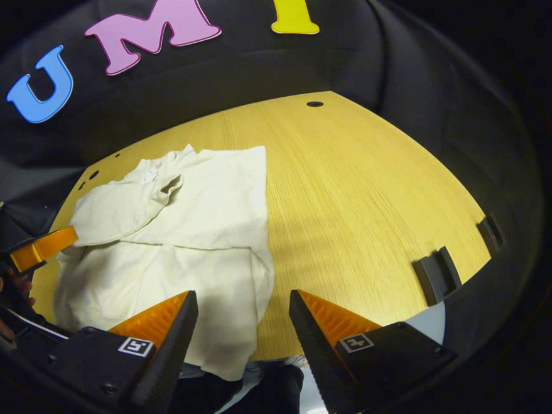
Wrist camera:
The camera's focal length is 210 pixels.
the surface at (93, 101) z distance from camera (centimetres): 36.1
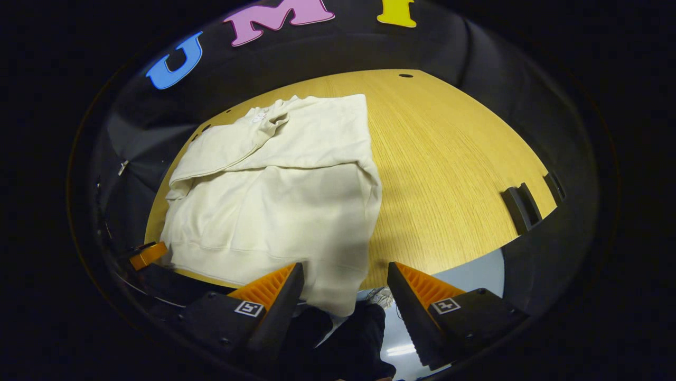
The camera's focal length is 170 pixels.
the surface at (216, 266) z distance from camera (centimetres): 16.7
